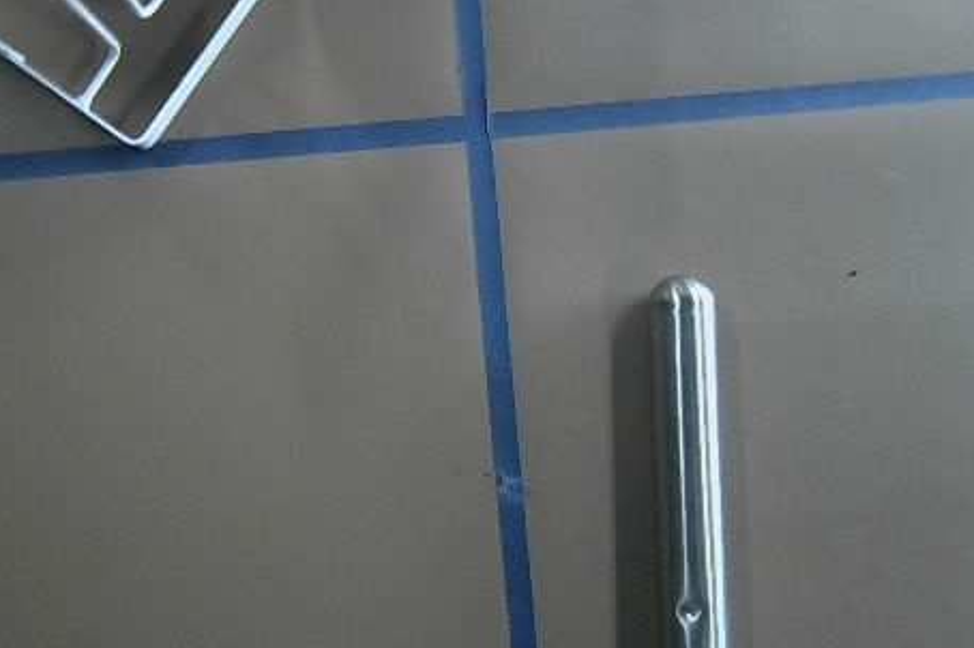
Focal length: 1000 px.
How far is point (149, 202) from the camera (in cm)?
36.5
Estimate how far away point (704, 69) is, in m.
0.37
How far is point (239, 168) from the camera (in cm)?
36.6
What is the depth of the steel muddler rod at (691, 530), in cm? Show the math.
Real span ≈ 2.2 cm
Opposite edges: (659, 531), (723, 530)
Span in the image = √((723 − 659)² + (531 − 530)²) = 64 px
Distance from the camera = focal length × real span / span in the image = 1000 × 2.2 / 64 = 34.4 cm
